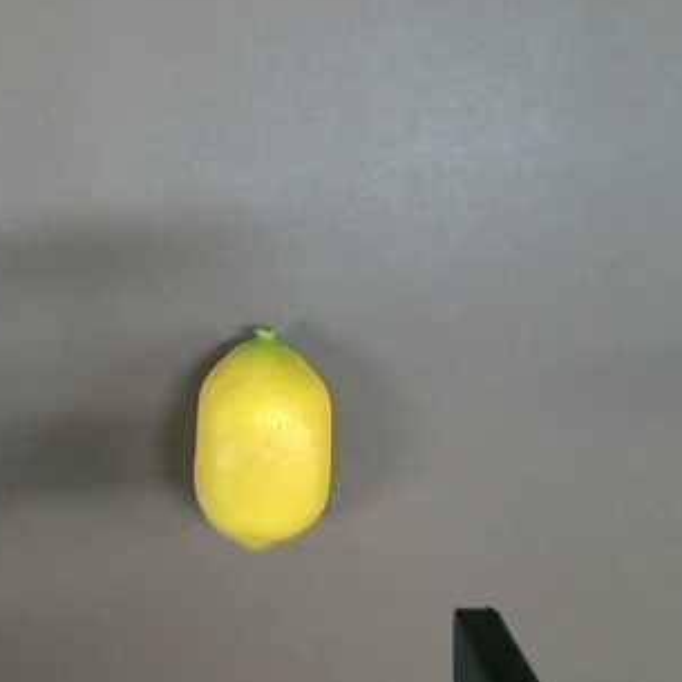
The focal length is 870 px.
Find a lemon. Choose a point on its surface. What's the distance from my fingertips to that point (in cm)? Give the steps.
Where the fingertips would meet: pixel (201, 622), depth ~ 16.4 cm
Lemon: pixel (264, 405), depth ~ 34.9 cm
Ahead = object depth - fingertip depth = 34.9 - 16.4 = 18.5 cm
Right of the fingertips ~ 1.3 cm
Down from the fingertips ~ -2.0 cm
Total distance = sqrt(ahead**2 + right**2 + down**2) = sqrt(18.5**2 + 1.3**2 + (-2.0)**2) = 18.7 cm
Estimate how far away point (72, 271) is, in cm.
39.5
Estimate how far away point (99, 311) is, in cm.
39.8
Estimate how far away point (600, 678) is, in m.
0.424
